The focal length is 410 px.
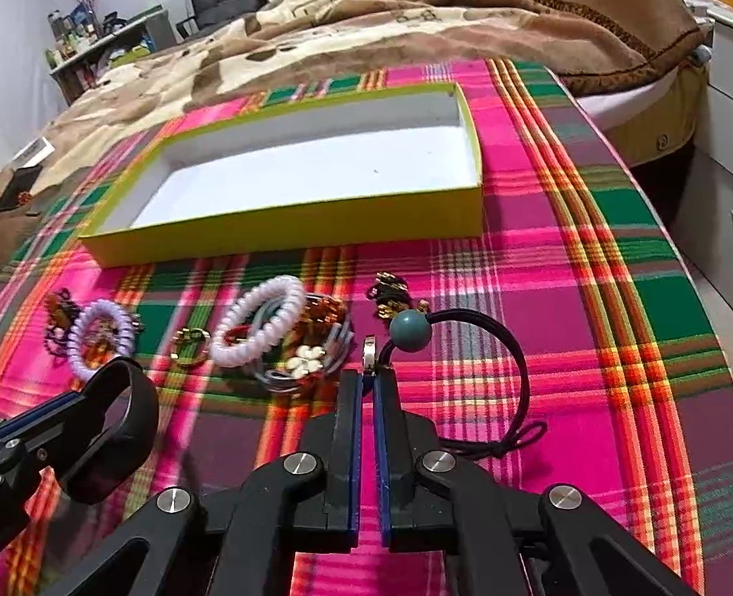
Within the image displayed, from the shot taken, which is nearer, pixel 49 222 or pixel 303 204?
pixel 303 204

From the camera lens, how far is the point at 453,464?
77 millimetres

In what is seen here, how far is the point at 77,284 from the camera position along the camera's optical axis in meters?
0.269

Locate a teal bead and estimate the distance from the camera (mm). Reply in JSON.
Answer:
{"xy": [409, 334], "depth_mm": 124}

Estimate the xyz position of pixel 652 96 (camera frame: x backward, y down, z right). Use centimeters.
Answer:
(-52.4, -35.3, 51.6)

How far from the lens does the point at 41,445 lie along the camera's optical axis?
11.3cm

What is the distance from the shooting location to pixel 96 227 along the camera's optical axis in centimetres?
26.6

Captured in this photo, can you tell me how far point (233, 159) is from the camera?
1.103ft

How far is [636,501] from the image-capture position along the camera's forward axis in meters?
0.111

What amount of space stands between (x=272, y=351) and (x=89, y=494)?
4.07 inches

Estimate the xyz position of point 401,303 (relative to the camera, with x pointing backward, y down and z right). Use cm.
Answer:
(-18.6, 0.2, 1.6)

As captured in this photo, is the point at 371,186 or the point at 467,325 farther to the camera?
the point at 371,186

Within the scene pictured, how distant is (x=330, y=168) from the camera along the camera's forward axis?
0.947ft

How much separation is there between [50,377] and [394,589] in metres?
0.244

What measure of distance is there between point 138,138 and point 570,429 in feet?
1.918

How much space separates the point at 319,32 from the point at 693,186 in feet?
3.243

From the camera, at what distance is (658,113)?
1.847 ft

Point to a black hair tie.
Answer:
(516,364)

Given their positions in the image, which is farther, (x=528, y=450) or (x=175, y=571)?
(x=528, y=450)
